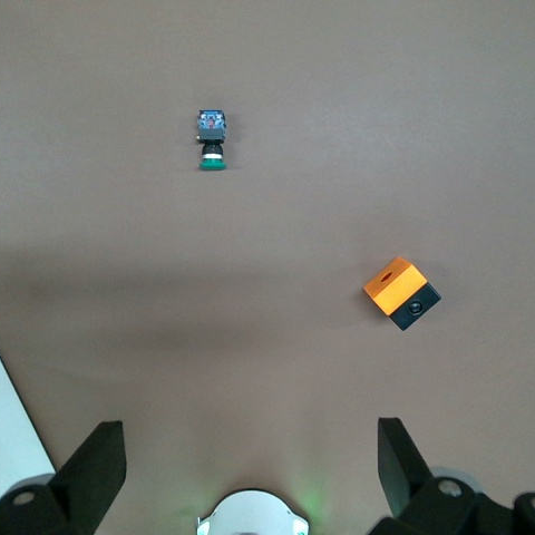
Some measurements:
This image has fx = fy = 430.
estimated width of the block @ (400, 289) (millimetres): 72
